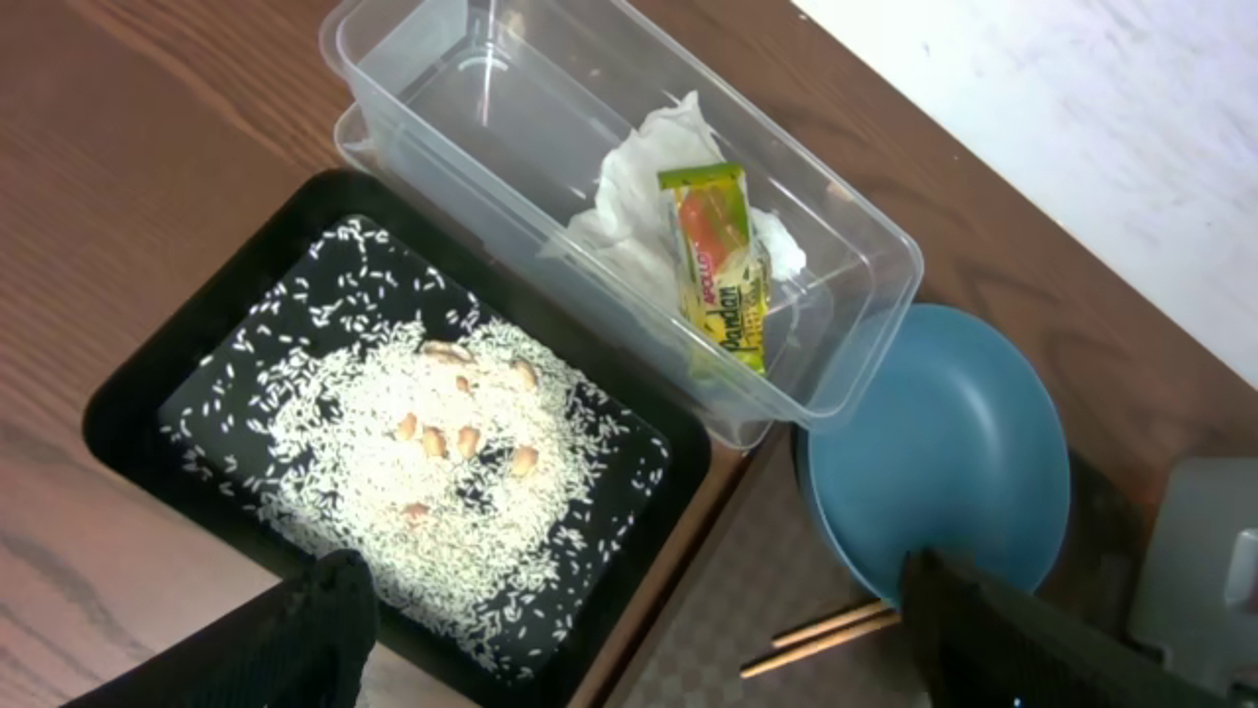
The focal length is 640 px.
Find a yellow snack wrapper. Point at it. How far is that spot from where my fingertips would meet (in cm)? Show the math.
Where the fingertips would meet: pixel (628, 581), depth ≈ 9.5 cm
Yellow snack wrapper: pixel (722, 276), depth ≈ 39.8 cm
Ahead = object depth − fingertip depth = 39.8 − 9.5 = 30.3 cm
Right of the fingertips ≈ 5.5 cm
Down from the fingertips ≈ -8.3 cm
Straight-line distance = √(ahead² + right² + down²) = √(30.3² + 5.5² + (-8.3)²) = 31.9 cm
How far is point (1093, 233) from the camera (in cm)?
54.2
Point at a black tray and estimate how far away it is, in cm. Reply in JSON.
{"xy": [160, 384], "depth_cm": 32.9}
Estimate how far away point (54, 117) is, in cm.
34.8
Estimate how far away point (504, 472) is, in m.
0.374
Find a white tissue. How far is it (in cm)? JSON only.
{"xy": [622, 233], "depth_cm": 40.5}
